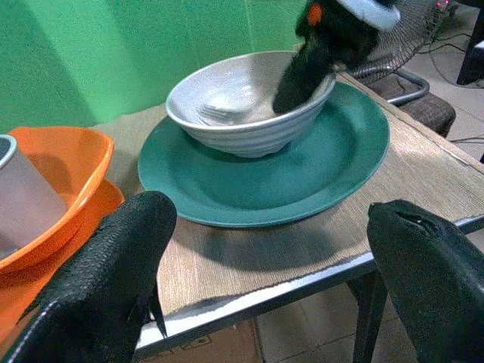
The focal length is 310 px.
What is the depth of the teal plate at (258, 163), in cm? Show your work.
Physical span ≈ 19.7 cm
Edge pixels: (143, 186), (389, 138)
Span in pixels = √((389 − 143)² + (186 − 138)²) = 251 px
Distance from the camera = focal length × physical span ÷ span in pixels = 310 × 19.7 ÷ 251 = 24.3 cm
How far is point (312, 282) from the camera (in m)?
0.197
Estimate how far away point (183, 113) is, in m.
0.279
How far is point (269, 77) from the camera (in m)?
0.322
